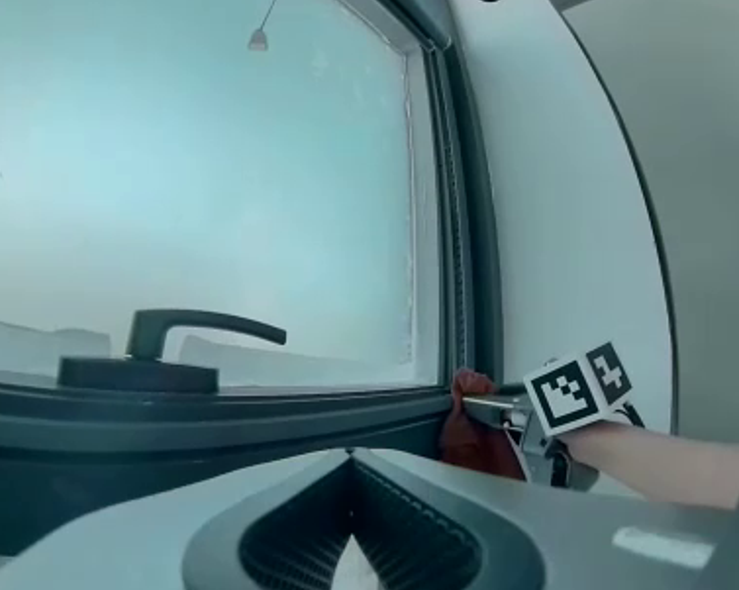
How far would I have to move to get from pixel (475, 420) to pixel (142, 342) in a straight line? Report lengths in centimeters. 37.1 cm
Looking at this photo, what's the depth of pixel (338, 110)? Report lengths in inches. 16.4 in
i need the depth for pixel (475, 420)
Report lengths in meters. 0.354 m
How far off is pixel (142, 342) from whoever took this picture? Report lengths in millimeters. 177 mm
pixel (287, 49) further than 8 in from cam yep
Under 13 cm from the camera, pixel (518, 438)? nope
